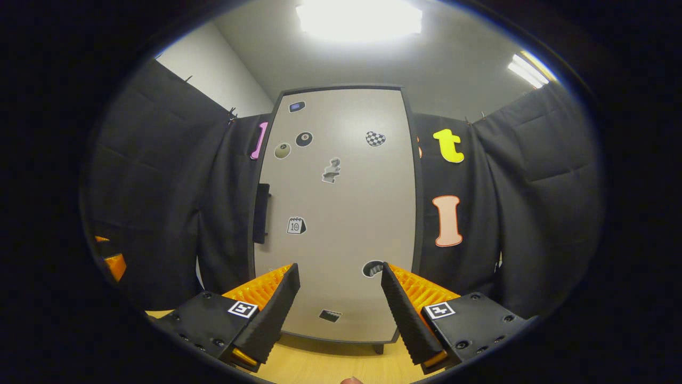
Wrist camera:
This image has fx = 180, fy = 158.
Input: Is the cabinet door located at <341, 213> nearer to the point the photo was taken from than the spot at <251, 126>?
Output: yes
